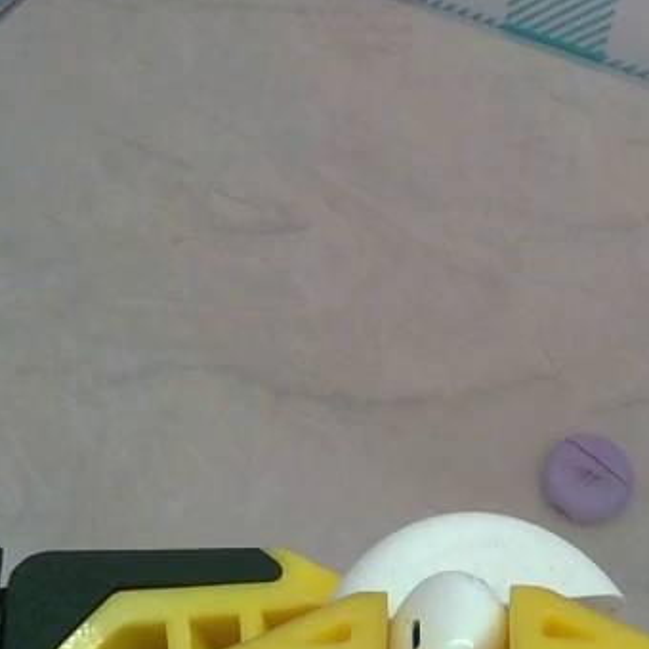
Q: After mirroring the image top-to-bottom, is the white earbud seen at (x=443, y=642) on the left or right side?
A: Right.
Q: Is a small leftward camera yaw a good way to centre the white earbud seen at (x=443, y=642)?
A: No.
